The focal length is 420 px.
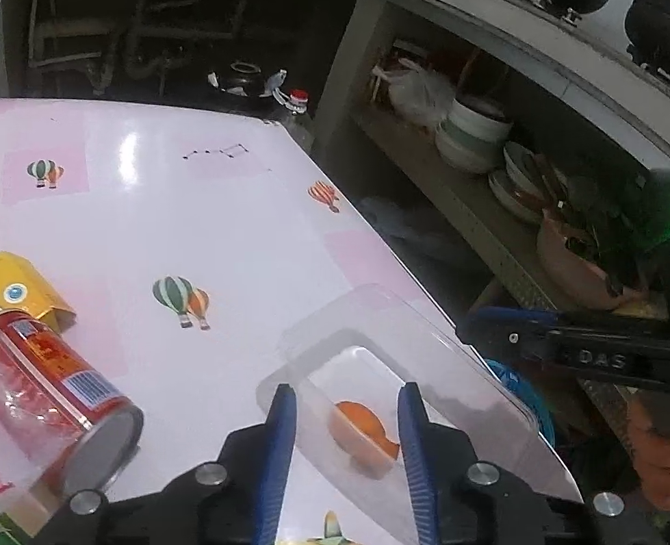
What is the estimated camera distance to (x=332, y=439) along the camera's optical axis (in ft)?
0.79

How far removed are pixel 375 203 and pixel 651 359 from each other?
4.184ft

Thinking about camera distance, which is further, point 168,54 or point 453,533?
point 168,54

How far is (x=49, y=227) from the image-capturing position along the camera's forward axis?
28.4 cm

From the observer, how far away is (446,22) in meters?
0.73

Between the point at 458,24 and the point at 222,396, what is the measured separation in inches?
31.40

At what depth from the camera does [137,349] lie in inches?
9.56

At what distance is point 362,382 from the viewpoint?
0.29 meters

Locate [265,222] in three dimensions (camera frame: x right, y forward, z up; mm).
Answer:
(-63, 382, 46)

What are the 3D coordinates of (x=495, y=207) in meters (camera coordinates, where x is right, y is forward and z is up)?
(0.349, 0.865, 0.146)

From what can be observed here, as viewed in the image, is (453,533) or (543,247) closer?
(453,533)

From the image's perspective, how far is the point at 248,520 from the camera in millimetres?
67

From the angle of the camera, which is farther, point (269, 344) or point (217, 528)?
point (269, 344)

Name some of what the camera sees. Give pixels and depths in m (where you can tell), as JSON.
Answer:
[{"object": "pink table", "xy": [142, 187], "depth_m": 0.358}, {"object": "clear plastic tray", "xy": [415, 351]}, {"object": "red can", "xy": [59, 372], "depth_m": 0.152}, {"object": "yellow carton", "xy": [18, 286], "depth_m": 0.208}]

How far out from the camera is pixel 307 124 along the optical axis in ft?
3.71

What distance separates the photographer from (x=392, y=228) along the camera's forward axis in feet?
4.25

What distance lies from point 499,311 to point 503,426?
0.14 m

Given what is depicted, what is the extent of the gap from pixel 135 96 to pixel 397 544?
5.194 feet
